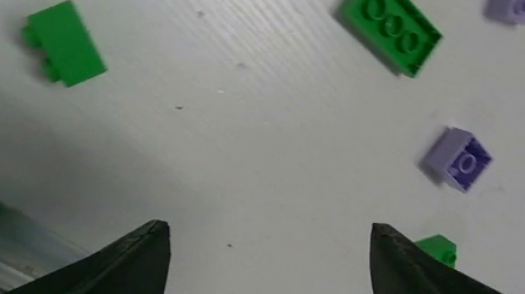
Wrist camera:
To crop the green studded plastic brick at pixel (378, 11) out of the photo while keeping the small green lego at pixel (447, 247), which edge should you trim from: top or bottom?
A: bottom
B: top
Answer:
B
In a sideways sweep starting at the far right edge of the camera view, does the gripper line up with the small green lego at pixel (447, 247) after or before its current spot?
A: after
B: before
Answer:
B
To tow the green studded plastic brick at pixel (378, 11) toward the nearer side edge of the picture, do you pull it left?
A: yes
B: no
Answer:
B
